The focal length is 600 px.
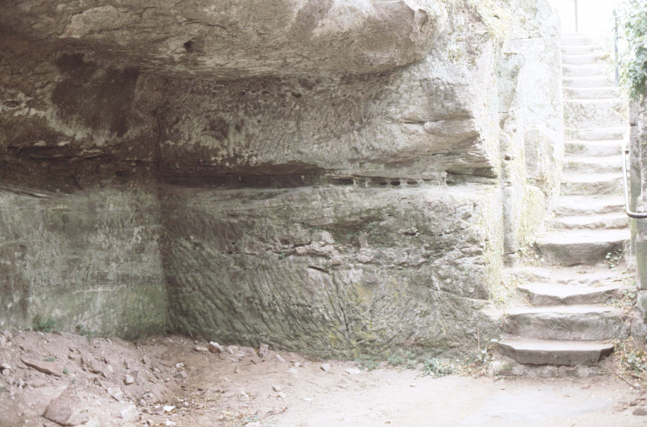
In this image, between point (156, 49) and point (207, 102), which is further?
point (207, 102)

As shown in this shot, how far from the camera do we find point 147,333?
4953 mm

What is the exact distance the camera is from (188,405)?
389cm

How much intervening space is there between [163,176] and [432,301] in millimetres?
2505

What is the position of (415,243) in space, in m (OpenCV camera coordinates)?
(0.70, 0.23, 4.55)

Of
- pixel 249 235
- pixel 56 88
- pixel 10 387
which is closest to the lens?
pixel 10 387

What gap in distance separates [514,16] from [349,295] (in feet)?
15.1

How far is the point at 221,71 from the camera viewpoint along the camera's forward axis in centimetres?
443

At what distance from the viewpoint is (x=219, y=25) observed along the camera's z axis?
3.62 meters

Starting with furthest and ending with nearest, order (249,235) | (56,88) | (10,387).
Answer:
(249,235), (56,88), (10,387)

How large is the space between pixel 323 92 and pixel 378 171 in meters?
0.75

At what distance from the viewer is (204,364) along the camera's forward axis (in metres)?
4.57

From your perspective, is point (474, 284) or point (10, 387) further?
point (474, 284)

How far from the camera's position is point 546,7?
285 inches

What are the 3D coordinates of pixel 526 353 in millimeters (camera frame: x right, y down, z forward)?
(1372, 949, 4043)

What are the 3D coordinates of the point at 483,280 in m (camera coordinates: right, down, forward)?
(1.18, 0.49, 4.41)

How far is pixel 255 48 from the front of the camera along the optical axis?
398 centimetres

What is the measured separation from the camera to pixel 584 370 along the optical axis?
3926 millimetres

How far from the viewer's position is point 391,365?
14.7 ft

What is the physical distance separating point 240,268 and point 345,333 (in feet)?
3.30

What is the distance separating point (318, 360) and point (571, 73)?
6162 millimetres

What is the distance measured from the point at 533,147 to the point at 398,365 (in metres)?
2.86

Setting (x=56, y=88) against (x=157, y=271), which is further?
(x=157, y=271)
